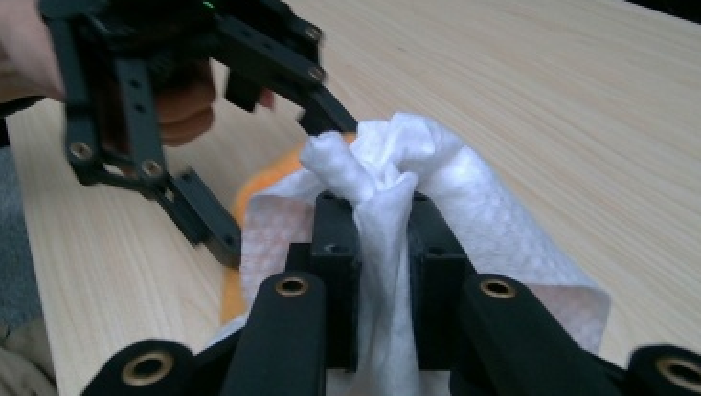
**what is distance between the surface at column 35, row 161 and the surface at column 305, row 387**
0.354m

**what is distance between the surface at column 638, row 25 and the surface at column 692, row 92**
0.119m

**what is distance between the surface at column 148, row 134 and the surface at column 414, row 215**
0.102m

**Estimate the distance from the camera to the surface at column 692, row 92.**
0.348m

